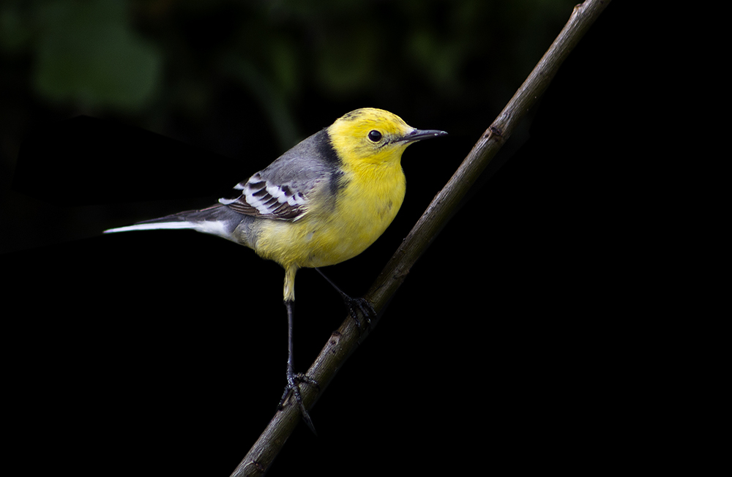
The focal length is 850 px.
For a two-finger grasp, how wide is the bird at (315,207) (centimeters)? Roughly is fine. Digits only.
6
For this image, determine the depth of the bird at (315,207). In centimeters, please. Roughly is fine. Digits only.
29
